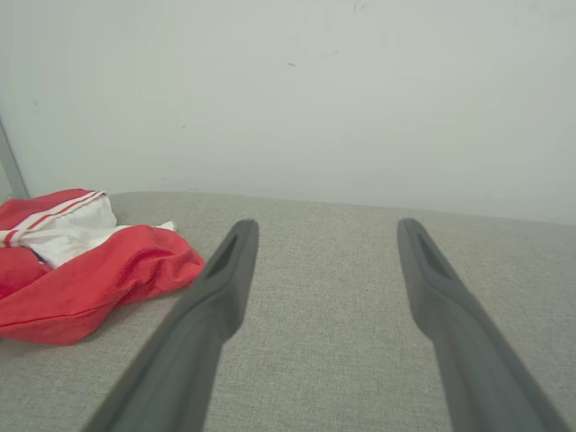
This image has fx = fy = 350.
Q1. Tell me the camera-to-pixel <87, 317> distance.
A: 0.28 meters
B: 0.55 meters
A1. A: 0.28 meters

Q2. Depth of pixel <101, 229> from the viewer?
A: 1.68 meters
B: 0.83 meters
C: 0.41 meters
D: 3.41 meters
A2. C: 0.41 meters

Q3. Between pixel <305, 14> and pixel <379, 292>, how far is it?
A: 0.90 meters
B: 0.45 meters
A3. B: 0.45 meters

